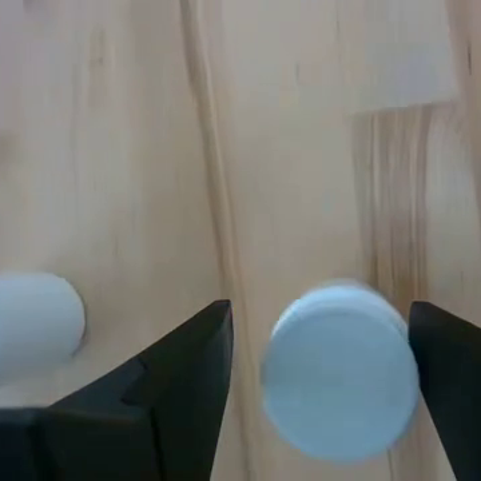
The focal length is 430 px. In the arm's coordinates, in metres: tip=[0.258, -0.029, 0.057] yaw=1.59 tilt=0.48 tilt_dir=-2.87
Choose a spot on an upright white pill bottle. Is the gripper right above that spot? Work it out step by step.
Upright white pill bottle: at (337, 370)
Spot straight below the gripper: (323, 320)
Offset right in the image: about 0.003 m
Offset up in the image: about -0.012 m
Image right, in the arm's axes = (cos(yaw), sin(yaw)) = (cos(1.59), sin(1.59)) = (-0.019, 1.000)
Image up, in the arm's axes = (-sin(yaw), cos(yaw)) = (-1.000, -0.019)
Move = offset right * image right + offset up * image up = 0.003 * (-0.019, 1.000) + (-0.012) * (-1.000, -0.019) = (0.012, 0.003) m
Goal = tip + move = (0.258, -0.029) + (0.012, 0.003) = (0.270, -0.026) m
Distance to move = sqrt(0.012^2 + 0.003^2) = 0.012 m
Lined up (within 0.02 m)? 0.012 < 0.02, so yes
